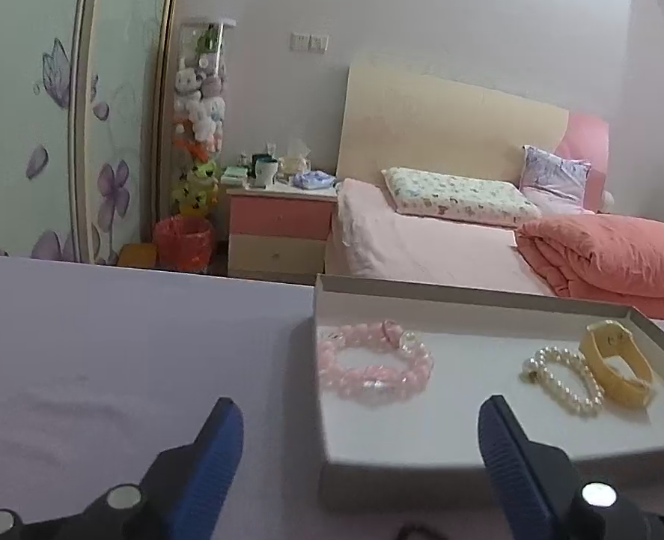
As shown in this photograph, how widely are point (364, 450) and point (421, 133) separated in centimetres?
205.6

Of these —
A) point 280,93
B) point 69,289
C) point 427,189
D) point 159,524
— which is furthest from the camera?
point 280,93

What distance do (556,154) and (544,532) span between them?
2.478 meters

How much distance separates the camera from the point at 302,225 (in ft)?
6.376

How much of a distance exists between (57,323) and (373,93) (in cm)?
196.8

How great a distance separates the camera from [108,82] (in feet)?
4.581

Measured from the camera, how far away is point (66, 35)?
1.051 meters

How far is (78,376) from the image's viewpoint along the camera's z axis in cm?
26.4

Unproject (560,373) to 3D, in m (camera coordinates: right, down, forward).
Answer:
(0.182, 0.081, 0.329)

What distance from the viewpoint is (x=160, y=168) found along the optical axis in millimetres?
2067

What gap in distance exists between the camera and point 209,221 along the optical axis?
6.692 ft

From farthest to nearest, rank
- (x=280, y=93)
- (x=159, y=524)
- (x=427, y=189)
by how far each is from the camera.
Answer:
(x=280, y=93) > (x=427, y=189) > (x=159, y=524)

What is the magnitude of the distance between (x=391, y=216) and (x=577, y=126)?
1.276 m

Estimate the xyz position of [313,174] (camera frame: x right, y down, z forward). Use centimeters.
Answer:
(-8.8, -44.0, 208.7)

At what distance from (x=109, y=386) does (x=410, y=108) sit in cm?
205.5

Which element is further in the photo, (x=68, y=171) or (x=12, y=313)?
(x=68, y=171)

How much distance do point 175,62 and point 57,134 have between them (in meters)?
0.921

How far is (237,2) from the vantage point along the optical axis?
6.165 feet

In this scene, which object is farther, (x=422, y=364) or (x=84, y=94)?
(x=84, y=94)

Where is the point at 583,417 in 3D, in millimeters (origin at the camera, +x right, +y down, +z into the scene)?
(177, 103, 278)

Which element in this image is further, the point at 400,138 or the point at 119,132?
the point at 400,138

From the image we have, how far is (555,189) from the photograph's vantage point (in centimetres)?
209.6

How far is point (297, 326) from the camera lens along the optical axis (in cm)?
35.8
